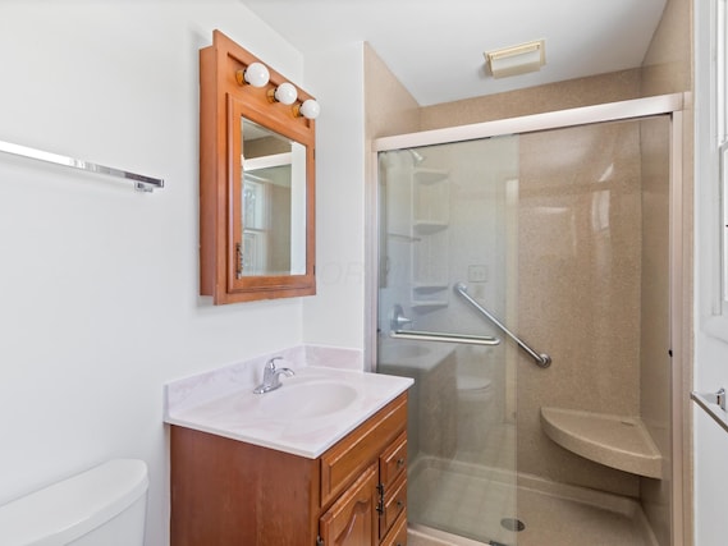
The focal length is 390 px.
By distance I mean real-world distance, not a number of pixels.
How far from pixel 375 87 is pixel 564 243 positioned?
130 centimetres

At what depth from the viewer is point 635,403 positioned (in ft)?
6.86

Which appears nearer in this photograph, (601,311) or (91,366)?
(91,366)

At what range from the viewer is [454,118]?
2.51 m

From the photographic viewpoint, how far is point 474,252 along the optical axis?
1.80 meters

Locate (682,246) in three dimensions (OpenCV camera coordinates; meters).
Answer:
(1.16, -0.10, 1.44)

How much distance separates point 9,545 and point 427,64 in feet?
7.60

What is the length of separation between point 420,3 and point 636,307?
5.89 ft

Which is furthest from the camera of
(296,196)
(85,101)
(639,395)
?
(639,395)

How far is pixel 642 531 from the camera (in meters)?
1.89

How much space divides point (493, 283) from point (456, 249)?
23cm

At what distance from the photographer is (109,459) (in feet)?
3.43

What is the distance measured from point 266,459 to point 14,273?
2.48 feet

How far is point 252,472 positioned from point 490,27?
6.51 ft

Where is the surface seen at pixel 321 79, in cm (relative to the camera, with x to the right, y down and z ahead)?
(-21, -95, 191)

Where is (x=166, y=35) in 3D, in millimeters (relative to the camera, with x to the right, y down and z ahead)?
(-632, -762, 1231)

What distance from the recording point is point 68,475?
37.3 inches

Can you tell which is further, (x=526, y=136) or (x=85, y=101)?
(x=526, y=136)

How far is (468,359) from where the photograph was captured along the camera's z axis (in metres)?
1.85

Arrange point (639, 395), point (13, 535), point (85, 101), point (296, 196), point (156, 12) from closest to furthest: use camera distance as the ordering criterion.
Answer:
point (13, 535)
point (85, 101)
point (156, 12)
point (296, 196)
point (639, 395)

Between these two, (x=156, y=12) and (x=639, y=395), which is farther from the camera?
(x=639, y=395)

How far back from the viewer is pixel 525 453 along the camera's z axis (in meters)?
2.30

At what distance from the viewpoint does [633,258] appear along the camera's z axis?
2.03m
